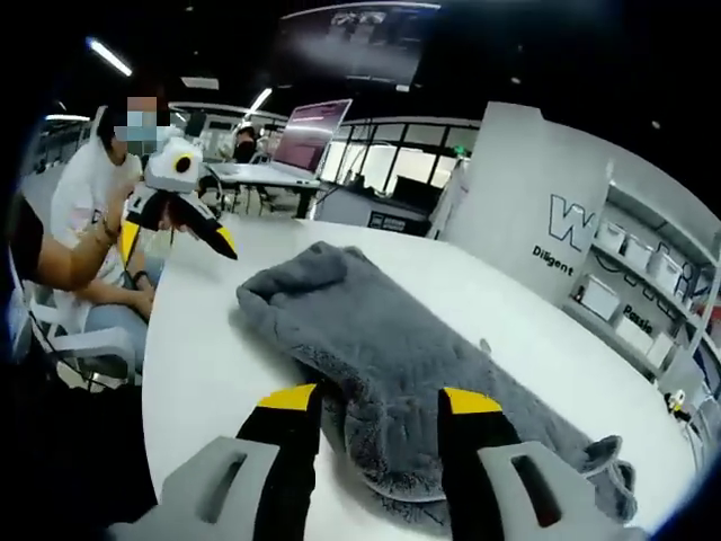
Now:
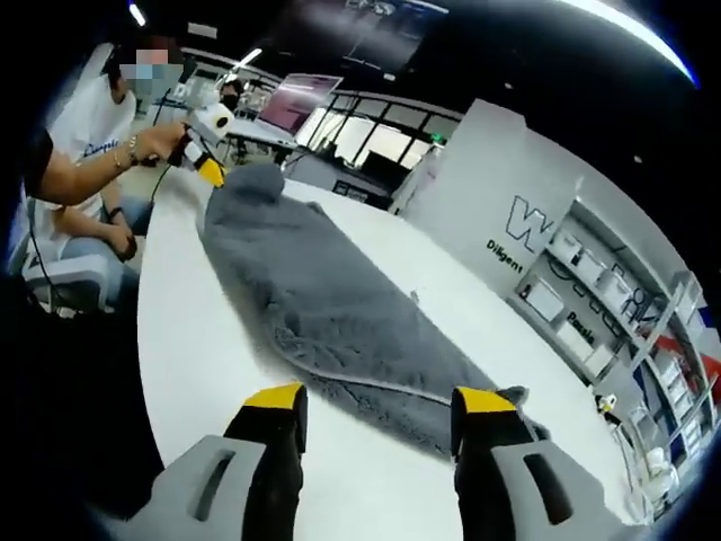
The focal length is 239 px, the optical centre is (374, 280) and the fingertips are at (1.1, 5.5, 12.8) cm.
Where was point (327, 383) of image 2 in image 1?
[400, 509]
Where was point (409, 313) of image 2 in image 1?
[484, 372]
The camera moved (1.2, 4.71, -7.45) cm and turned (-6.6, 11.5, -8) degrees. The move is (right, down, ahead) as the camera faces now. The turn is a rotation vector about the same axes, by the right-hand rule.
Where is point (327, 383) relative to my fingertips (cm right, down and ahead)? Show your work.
In image 1: (400, 509)
Lens distortion: too large to triangulate
Depth ≈ 18.9 cm
Right of the camera ≈ -4.0 cm
Down from the camera ≈ 8.9 cm
From the fingertips = (right, down, depth) - fingertips = (-4.0, 8.9, 18.9) - (1.1, 5.5, 12.8) = (-5.1, 3.4, 6.1) cm
Would closing now pinch that exact spot? no
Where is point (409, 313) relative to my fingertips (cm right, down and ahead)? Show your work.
In image 1: (484, 372)
Lens distortion: too large to triangulate
Depth ≈ 37.5 cm
Right of the camera ≈ 5.6 cm
Down from the camera ≈ 5.3 cm
From the fingertips = (right, down, depth) - fingertips = (5.6, 5.3, 37.5) - (1.1, 5.5, 12.8) = (4.5, -0.2, 24.7) cm
Would closing now pinch that exact spot? no
